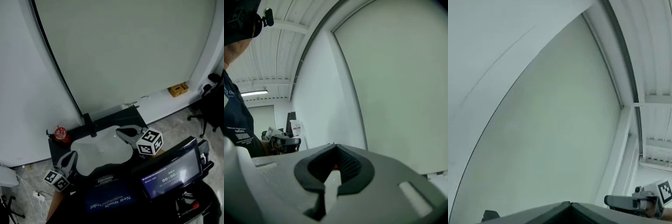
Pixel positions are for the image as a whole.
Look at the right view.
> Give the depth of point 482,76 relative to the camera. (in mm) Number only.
349
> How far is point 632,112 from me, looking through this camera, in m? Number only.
1.849
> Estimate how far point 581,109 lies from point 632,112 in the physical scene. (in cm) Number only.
133.3
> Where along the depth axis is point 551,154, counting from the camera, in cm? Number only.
73.6
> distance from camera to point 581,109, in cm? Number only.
100.1
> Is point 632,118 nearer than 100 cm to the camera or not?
No.
